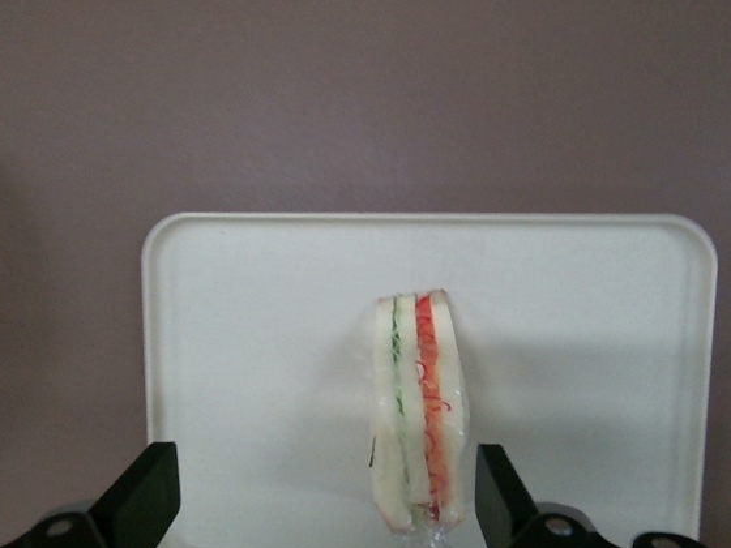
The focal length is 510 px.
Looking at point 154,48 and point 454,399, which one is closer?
point 454,399

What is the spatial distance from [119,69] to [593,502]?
0.445 meters

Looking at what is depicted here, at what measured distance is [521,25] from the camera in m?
0.331

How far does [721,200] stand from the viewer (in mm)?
324

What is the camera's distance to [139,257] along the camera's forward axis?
0.363 meters

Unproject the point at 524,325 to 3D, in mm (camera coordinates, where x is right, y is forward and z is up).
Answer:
(107, 339, -35)

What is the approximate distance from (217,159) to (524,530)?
12.42 inches

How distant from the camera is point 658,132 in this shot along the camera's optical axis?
1.070 ft

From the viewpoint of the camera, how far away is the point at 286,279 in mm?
352

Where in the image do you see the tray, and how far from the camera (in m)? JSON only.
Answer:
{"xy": [248, 360], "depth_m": 0.357}

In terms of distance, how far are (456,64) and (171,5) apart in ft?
0.653

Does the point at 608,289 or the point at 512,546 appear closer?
the point at 512,546

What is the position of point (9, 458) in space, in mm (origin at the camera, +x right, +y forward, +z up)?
(-270, 380, -140)

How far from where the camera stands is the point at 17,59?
1.194 ft

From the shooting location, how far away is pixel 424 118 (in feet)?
1.115

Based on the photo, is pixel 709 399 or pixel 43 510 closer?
pixel 709 399

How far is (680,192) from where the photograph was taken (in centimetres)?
32.6

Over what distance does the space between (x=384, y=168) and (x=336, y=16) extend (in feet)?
0.350
